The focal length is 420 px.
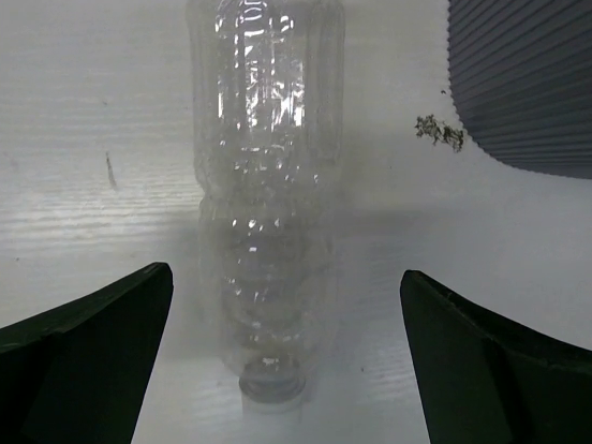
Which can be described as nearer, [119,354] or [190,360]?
[119,354]

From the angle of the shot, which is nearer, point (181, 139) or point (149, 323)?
point (149, 323)

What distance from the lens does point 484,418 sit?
3.18 inches

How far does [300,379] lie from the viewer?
0.23 meters

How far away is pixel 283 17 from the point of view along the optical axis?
0.712 ft

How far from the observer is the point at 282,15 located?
0.22 meters

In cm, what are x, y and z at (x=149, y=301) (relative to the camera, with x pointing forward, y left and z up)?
(13.1, 4.6, -2.5)

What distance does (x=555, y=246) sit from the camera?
244 millimetres

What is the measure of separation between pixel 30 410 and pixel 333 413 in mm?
186

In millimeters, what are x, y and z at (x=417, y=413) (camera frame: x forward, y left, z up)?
(238, -70, -110)

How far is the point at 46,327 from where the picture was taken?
0.09m

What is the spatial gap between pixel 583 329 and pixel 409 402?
117 millimetres

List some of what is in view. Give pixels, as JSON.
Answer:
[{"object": "clear unlabelled bottle", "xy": [269, 151]}]

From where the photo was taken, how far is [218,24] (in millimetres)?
213

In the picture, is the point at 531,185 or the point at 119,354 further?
the point at 531,185

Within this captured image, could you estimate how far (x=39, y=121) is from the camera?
0.672 ft

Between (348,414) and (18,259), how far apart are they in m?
0.19

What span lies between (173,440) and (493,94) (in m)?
0.23
